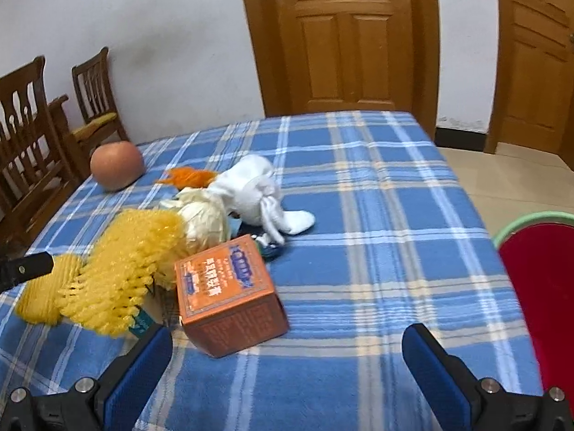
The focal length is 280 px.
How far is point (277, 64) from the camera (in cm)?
137.4
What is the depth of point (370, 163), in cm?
27.2
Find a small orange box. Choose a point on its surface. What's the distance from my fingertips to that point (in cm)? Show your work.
Where the fingertips would meet: at (288, 323), depth ~ 12.9 cm
Small orange box: at (230, 309), depth ~ 12.6 cm
Forward = object depth - fingertip depth = 12.6 - 12.9 = -0.3 cm
Right of the fingertips ~ -2.7 cm
Down from the fingertips ~ -0.8 cm
Straight-line distance = sqrt(forward**2 + right**2 + down**2) = sqrt((-0.3)**2 + (-2.7)**2 + (-0.8)**2) = 2.8 cm
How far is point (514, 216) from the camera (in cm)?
94.7
